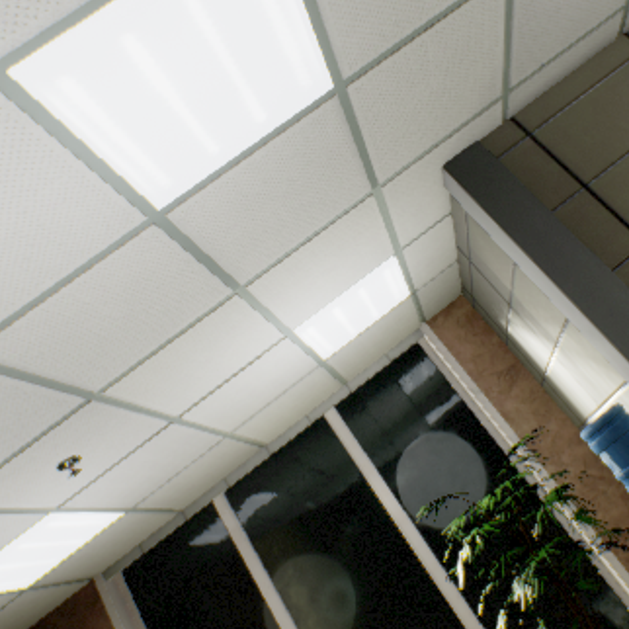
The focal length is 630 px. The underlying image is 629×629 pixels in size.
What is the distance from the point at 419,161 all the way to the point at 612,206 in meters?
1.20

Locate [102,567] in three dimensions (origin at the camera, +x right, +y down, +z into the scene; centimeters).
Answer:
(-195, 232, 649)

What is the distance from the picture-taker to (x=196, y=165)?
2646 millimetres

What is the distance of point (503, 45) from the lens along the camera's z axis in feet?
10.4

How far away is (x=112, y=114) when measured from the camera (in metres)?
2.20

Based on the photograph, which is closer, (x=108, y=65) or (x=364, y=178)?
(x=108, y=65)

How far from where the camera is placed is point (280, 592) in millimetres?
6293

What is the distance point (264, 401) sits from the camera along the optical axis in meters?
5.47

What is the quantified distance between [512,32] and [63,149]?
2343mm

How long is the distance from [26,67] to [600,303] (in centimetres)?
298

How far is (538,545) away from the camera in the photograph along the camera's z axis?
5.43 m

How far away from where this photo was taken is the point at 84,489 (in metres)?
4.74

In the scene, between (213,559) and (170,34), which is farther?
(213,559)

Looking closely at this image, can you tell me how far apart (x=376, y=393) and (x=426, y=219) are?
2603 millimetres

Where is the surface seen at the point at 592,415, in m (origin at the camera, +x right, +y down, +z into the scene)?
(2.23, 0.78, 4.92)

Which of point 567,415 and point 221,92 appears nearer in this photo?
point 221,92

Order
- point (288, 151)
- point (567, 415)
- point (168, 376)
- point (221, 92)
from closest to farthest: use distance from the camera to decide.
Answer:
point (221, 92), point (288, 151), point (168, 376), point (567, 415)

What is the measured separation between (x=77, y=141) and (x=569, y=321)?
298cm

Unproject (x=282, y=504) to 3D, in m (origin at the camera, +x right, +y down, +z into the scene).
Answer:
(-0.28, 1.82, 6.51)

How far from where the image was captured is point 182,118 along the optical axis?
239 centimetres

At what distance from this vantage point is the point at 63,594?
6.43 m

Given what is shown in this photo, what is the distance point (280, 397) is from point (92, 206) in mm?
3354

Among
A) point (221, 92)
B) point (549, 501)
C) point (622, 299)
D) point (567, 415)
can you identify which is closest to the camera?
point (221, 92)
